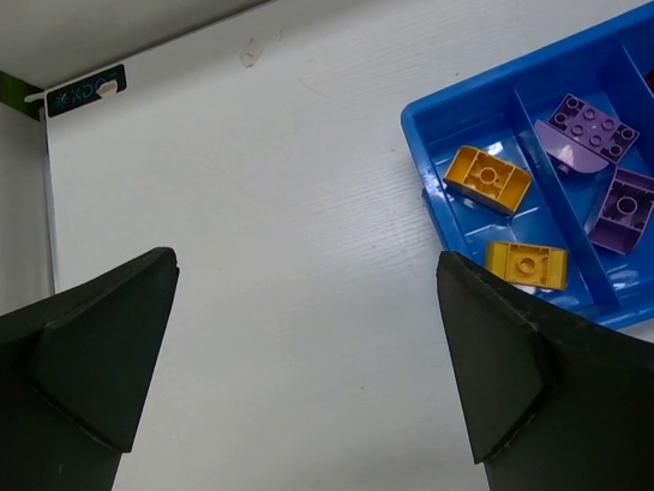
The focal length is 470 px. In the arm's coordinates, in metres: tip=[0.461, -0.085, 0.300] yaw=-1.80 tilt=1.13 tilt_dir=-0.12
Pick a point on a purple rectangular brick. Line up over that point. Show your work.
Purple rectangular brick: pixel (579, 119)
Where the gripper would land: (390, 299)
Offset right in the image ≈ 0.163 m
Offset up in the image ≈ 0.142 m
Image right, in the arm's axes = (cos(yaw), sin(yaw)) = (cos(-1.80), sin(-1.80)) = (-0.227, -0.974)
Image up, in the arm's axes = (-sin(yaw), cos(yaw)) = (0.974, -0.227)
Move = offset right · image right + offset up · image up = 0.163 · (-0.227, -0.974) + 0.142 · (0.974, -0.227) = (0.101, -0.191) m
Goal = tip + move = (0.461, -0.085) + (0.101, -0.191) = (0.562, -0.276) m
Length of the move = √(0.101² + (-0.191)²) = 0.216 m
Lined up before the move (within 0.02 m)? 0.216 ≥ 0.02, so no
